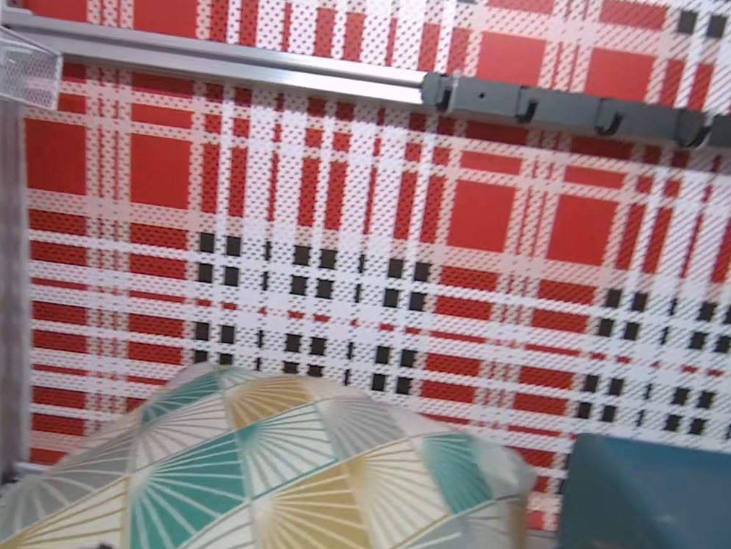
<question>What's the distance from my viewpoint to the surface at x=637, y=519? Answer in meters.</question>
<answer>about 0.242 meters</answer>
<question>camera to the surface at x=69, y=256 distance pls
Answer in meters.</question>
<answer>about 0.564 meters</answer>
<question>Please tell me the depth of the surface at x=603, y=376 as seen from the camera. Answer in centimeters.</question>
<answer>about 61.6 centimeters</answer>
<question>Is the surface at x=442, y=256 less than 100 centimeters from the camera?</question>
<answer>yes</answer>
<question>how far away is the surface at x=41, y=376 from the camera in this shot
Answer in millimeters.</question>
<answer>about 588 millimeters</answer>
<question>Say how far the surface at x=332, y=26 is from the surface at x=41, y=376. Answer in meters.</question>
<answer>about 0.514 meters</answer>
